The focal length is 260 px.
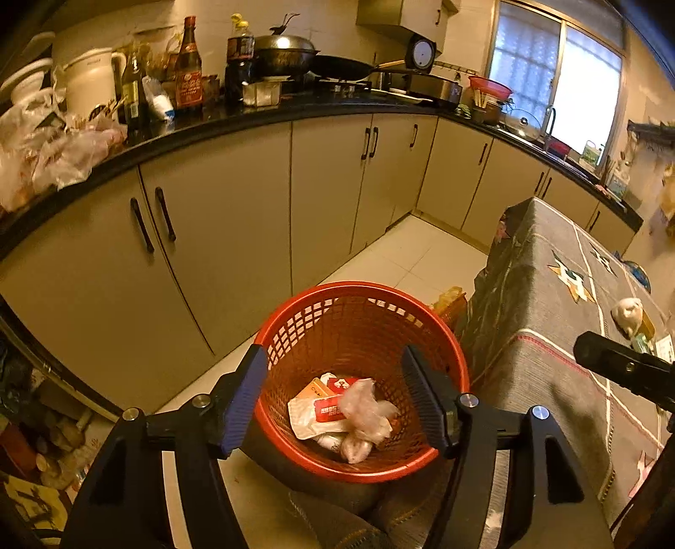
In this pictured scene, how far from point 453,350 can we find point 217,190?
0.553m

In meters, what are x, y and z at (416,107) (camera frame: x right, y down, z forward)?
(0.392, -0.837, 1.011)

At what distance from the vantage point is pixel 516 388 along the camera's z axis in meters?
0.145

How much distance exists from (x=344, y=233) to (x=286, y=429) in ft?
3.136

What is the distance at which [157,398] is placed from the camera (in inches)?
25.70

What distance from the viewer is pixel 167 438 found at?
56mm

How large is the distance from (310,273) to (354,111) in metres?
0.648

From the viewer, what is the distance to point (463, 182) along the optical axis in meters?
1.393

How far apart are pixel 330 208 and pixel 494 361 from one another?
0.824m

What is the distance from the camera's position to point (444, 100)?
1170 millimetres

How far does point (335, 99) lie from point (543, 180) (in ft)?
4.013

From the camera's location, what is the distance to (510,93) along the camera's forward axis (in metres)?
1.123

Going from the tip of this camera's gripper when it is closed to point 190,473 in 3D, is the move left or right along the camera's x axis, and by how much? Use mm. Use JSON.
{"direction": "left", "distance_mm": 36}

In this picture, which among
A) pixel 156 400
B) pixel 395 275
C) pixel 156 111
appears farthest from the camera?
pixel 395 275

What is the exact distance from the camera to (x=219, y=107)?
1.682 ft

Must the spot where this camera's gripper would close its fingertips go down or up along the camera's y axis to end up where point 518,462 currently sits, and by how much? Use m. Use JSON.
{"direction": "down", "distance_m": 0.021}

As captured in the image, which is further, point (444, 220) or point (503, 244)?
point (444, 220)

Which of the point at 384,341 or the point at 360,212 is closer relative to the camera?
the point at 384,341

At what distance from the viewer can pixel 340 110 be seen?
0.666 metres

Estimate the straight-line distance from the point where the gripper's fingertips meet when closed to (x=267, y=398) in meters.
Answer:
0.137

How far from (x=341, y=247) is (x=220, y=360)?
71.0cm

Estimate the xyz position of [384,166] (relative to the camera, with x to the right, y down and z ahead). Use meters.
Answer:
(0.223, -0.519, 1.082)

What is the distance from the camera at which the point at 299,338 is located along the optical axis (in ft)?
0.981

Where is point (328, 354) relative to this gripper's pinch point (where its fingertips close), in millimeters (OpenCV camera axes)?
(-11, 70, 225)

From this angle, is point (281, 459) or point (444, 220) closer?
point (281, 459)

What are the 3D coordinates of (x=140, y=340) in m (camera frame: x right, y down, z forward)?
(-0.505, 0.154, 0.519)

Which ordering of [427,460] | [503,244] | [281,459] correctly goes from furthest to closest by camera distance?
[503,244], [281,459], [427,460]
